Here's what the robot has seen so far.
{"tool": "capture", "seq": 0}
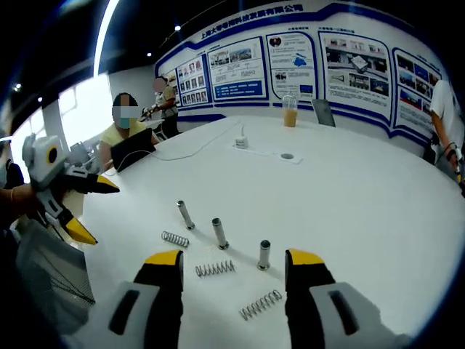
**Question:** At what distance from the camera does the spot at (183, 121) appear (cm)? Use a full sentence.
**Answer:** The estimated depth of the spot at (183, 121) from the camera is 376.5 centimetres.

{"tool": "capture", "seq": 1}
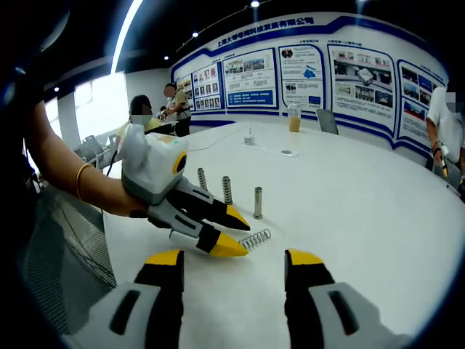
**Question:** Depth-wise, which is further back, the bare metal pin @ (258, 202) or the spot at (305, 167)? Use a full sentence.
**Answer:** Depth comparison of the bare metal pin @ (258, 202) and the spot at (305, 167): the farther is the spot at (305, 167).

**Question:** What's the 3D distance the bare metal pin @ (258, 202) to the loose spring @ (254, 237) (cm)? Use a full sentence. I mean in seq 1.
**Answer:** Taking depth into account, the bare metal pin @ (258, 202) and the loose spring @ (254, 237) are 5.6 centimetres apart.

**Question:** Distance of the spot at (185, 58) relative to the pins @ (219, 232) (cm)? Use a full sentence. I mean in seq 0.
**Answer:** In the real scene, the pins @ (219, 232) and the spot at (185, 58) are separated by 380.9 centimetres, point to point.

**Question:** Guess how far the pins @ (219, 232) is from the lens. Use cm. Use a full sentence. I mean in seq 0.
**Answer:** Seen from the camera, the pins @ (219, 232) lies at a depth of 19.5 centimetres.

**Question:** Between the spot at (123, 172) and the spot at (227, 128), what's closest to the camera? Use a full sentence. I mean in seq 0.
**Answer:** From the camera's viewpoint, the closer of the spot at (123, 172) and the spot at (227, 128) is the spot at (123, 172).

